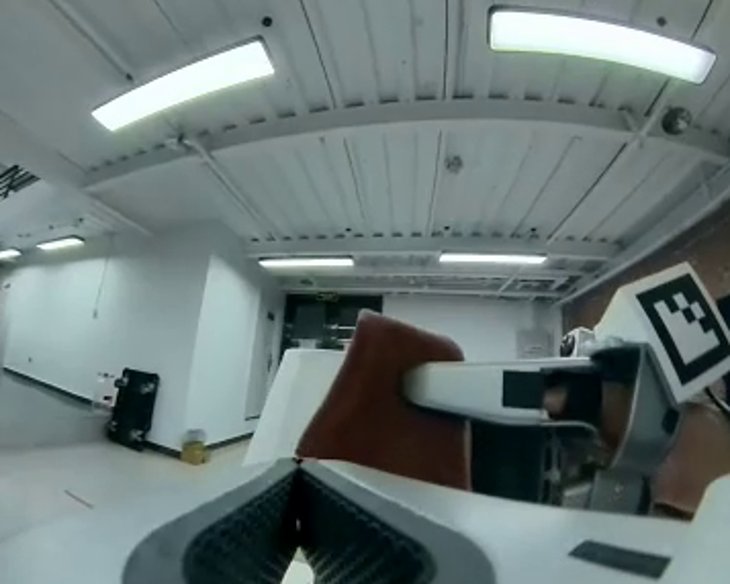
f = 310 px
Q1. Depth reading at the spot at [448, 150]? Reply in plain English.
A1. Depth: 240 cm.

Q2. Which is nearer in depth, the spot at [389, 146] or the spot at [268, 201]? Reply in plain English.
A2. The spot at [389, 146] is closest.

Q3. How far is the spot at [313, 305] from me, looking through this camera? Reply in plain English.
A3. Roughly 474 cm from the viewpoint.

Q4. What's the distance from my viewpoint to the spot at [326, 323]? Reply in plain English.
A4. Somewhere near 462 cm.

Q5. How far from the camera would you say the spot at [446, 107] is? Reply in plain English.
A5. The depth is 189 cm.

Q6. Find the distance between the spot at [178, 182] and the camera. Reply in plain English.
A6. The spot at [178, 182] sits about 262 cm away.

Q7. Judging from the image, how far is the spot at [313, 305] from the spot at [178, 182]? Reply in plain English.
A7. The distance is about 270 cm.

